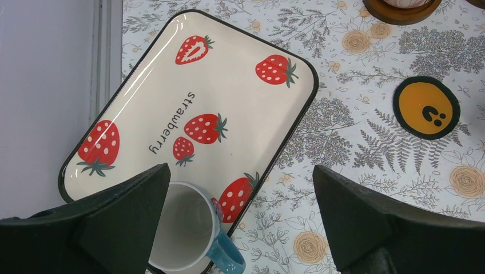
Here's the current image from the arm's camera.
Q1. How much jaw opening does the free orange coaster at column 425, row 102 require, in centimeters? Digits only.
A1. 8.8

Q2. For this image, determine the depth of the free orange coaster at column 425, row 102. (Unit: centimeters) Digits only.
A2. 33.4

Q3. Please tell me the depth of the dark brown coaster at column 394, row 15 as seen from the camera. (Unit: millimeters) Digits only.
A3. 359

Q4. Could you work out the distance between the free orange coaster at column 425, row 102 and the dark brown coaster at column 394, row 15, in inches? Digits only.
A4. 5.4

